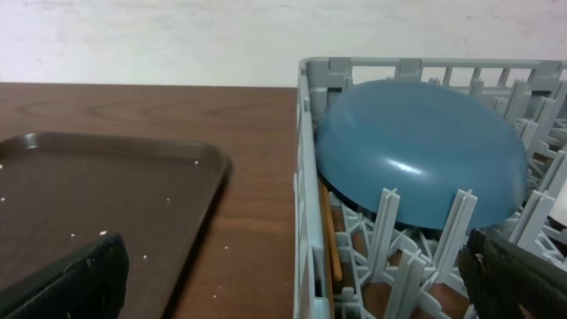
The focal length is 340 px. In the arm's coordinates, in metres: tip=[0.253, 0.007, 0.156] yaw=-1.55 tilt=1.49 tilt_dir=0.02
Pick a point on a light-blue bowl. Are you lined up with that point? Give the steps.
Light-blue bowl: pixel (412, 139)
Going straight down, the gripper lands: below the picture
Error right in the picture ≈ 0.099 m
Error up in the picture ≈ 0.174 m
Picture right, in the arm's axes = (cos(yaw), sin(yaw)) = (cos(-1.55), sin(-1.55)) = (0.021, -1.000)
Picture up, in the arm's axes = (-sin(yaw), cos(yaw)) = (1.000, 0.021)
Move = error right * picture right + error up * picture up = 0.099 * (0.021, -1.000) + 0.174 * (1.000, 0.021) = (0.176, -0.095) m
New position = tip + move = (0.253, 0.007) + (0.176, -0.095) = (0.429, -0.088) m
Length of the move = sqrt(0.176^2 + (-0.095)^2) = 0.200 m
Lined up (within 0.02 m)? 0.200 >= 0.02, so no
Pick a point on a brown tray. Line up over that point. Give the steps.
Brown tray: pixel (55, 188)
Going straight down, the gripper lands: below the picture
Error right in the picture ≈ -0.256 m
Error up in the picture ≈ 0.225 m
Picture right, in the arm's axes = (cos(yaw), sin(yaw)) = (cos(-1.55), sin(-1.55)) = (0.021, -1.000)
Picture up, in the arm's axes = (-sin(yaw), cos(yaw)) = (1.000, 0.021)
Move = error right * picture right + error up * picture up = -0.256 * (0.021, -1.000) + 0.225 * (1.000, 0.021) = (0.220, 0.261) m
New position = tip + move = (0.253, 0.007) + (0.220, 0.261) = (0.473, 0.268) m
Length of the move = sqrt(0.220^2 + 0.261^2) = 0.341 m
Lined up before moving (within 0.02 m)? 0.341 >= 0.02, so no
